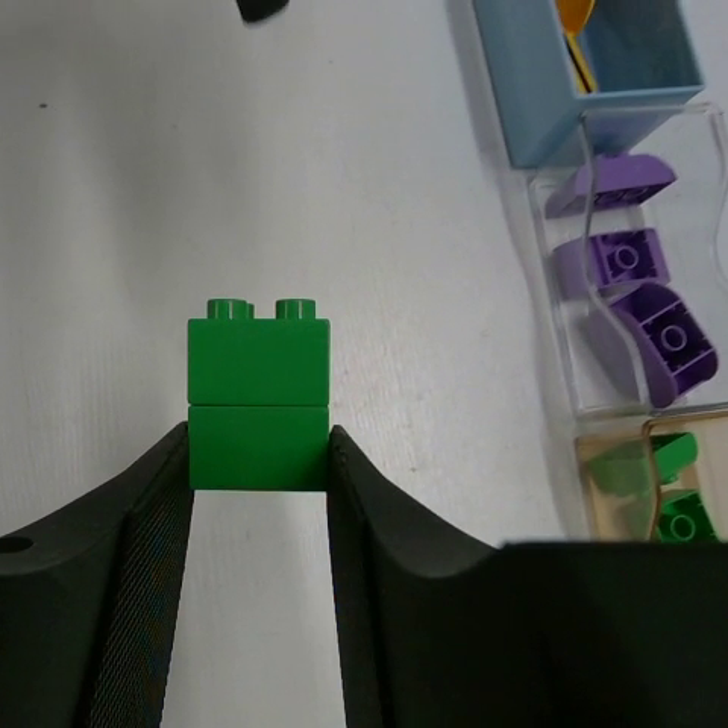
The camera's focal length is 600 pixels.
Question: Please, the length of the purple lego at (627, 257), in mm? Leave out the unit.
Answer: 59

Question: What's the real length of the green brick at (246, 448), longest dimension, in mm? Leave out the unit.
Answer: 30

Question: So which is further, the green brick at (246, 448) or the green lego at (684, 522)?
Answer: green lego

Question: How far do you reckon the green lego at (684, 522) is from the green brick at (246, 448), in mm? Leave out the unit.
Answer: 296

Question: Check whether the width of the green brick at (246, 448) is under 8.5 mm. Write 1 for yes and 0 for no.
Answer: 0

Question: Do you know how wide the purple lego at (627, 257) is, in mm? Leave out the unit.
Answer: 33

